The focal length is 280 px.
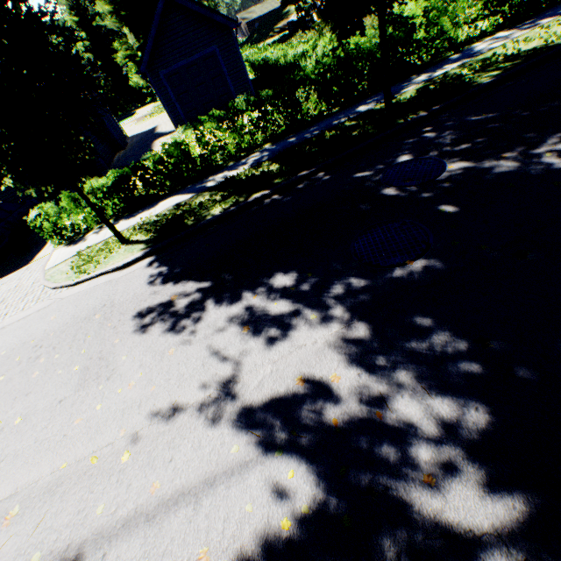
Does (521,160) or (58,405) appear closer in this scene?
(58,405)

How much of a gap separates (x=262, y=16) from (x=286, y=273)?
96270 mm

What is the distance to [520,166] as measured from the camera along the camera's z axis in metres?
4.51

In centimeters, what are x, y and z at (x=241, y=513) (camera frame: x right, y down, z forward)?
(-35, 207, 250)

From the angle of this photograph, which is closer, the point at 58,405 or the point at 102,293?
the point at 58,405

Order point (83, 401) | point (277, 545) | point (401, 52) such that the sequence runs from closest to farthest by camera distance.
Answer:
1. point (277, 545)
2. point (83, 401)
3. point (401, 52)

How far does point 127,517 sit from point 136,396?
1.38 metres

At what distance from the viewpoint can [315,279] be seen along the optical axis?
14.0 feet

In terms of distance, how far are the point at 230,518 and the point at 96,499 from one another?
1.66 m

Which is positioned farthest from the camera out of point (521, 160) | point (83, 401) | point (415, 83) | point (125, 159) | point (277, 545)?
point (125, 159)

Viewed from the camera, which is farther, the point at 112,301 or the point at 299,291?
the point at 112,301

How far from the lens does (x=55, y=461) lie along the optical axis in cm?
356

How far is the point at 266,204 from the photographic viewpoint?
6.63 meters

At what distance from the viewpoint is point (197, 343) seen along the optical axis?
4176 millimetres

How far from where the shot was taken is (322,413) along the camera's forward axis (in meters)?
2.87

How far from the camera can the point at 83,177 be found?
715 cm

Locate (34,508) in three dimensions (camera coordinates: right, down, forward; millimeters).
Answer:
(-2811, 2611, 3207)

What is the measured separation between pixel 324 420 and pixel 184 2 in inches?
751

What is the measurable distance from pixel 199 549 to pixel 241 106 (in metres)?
10.1

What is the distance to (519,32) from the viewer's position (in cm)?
875

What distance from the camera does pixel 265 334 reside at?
385 cm

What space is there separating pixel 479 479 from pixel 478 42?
42.8 feet

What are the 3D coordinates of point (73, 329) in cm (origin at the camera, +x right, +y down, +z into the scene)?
(-414, 97, 560)
